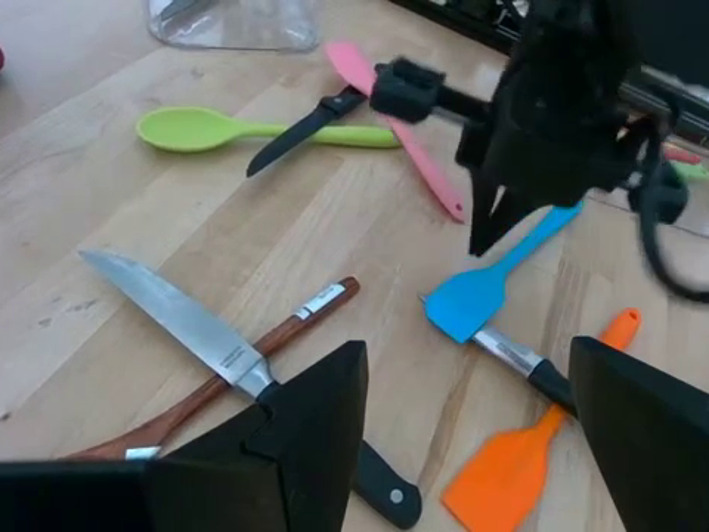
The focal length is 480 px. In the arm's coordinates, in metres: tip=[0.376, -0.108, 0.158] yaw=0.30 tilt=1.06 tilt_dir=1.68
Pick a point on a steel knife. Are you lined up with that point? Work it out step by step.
Steel knife: pixel (207, 337)
Going straight down, the gripper lands at: (336, 510)
Error right in the image ≈ -0.078 m
Error up in the image ≈ 0.073 m
Image right, in the arm's axes = (cos(yaw), sin(yaw)) = (cos(0.30), sin(0.30)) = (0.955, 0.296)
Image up, in the arm's axes = (-sin(yaw), cos(yaw)) = (-0.296, 0.955)
Move = error right × image right + error up × image up = -0.078 × (0.955, 0.296) + 0.073 × (-0.296, 0.955) = (-0.096, 0.047) m
New position = tip + move = (0.376, -0.108) + (-0.096, 0.047) = (0.280, -0.061) m
Length of the move = √((-0.096)² + 0.047²) = 0.107 m
Lined up (within 0.02 m)? 0.107 ≥ 0.02, so no
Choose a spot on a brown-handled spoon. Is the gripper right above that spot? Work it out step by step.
Brown-handled spoon: pixel (148, 436)
Going straight down, the gripper lands at: (336, 510)
Error right in the image ≈ -0.092 m
Error up in the image ≈ 0.025 m
Image right, in the arm's axes = (cos(yaw), sin(yaw)) = (cos(0.30), sin(0.30)) = (0.955, 0.296)
Image up, in the arm's axes = (-sin(yaw), cos(yaw)) = (-0.296, 0.955)
Move = error right × image right + error up × image up = -0.092 × (0.955, 0.296) + 0.025 × (-0.296, 0.955) = (-0.095, -0.003) m
New position = tip + move = (0.376, -0.108) + (-0.095, -0.003) = (0.281, -0.111) m
Length of the move = √((-0.095)² + (-0.003)²) = 0.095 m
Lined up (within 0.02 m)? 0.095 ≥ 0.02, so no
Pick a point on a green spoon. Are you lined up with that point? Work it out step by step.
Green spoon: pixel (188, 130)
Going straight down, the gripper lands at: (336, 510)
Error right in the image ≈ -0.134 m
Error up in the image ≈ 0.235 m
Image right, in the arm's axes = (cos(yaw), sin(yaw)) = (cos(0.30), sin(0.30)) = (0.955, 0.296)
Image up, in the arm's axes = (-sin(yaw), cos(yaw)) = (-0.296, 0.955)
Move = error right × image right + error up × image up = -0.134 × (0.955, 0.296) + 0.235 × (-0.296, 0.955) = (-0.198, 0.185) m
New position = tip + move = (0.376, -0.108) + (-0.198, 0.185) = (0.178, 0.077) m
Length of the move = √((-0.198)² + 0.185²) = 0.271 m
Lined up (within 0.02 m)? 0.271 ≥ 0.02, so no
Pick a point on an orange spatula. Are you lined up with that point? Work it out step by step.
Orange spatula: pixel (494, 492)
Going straight down, the gripper lands at: (336, 510)
Error right in the image ≈ 0.079 m
Error up in the image ≈ 0.012 m
Image right, in the arm's axes = (cos(yaw), sin(yaw)) = (cos(0.30), sin(0.30)) = (0.955, 0.296)
Image up, in the arm's axes = (-sin(yaw), cos(yaw)) = (-0.296, 0.955)
Move = error right × image right + error up × image up = 0.079 × (0.955, 0.296) + 0.012 × (-0.296, 0.955) = (0.072, 0.035) m
New position = tip + move = (0.376, -0.108) + (0.072, 0.035) = (0.448, -0.073) m
Length of the move = √(0.072² + 0.035²) = 0.080 m
Lined up (within 0.02 m)? 0.080 ≥ 0.02, so no
